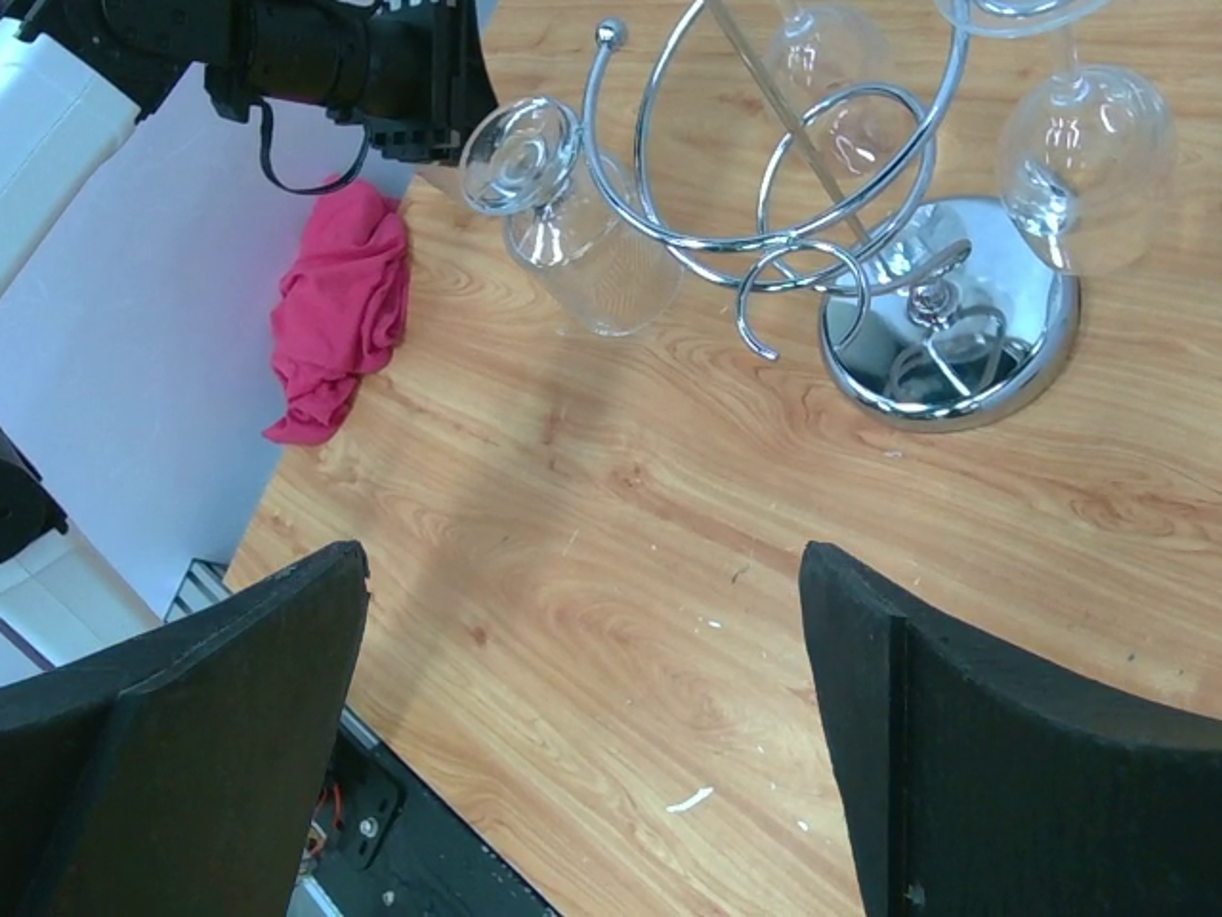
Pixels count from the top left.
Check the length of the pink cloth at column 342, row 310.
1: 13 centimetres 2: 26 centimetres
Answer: 2
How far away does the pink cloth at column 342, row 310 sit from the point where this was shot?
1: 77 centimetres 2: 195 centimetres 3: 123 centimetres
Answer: 1
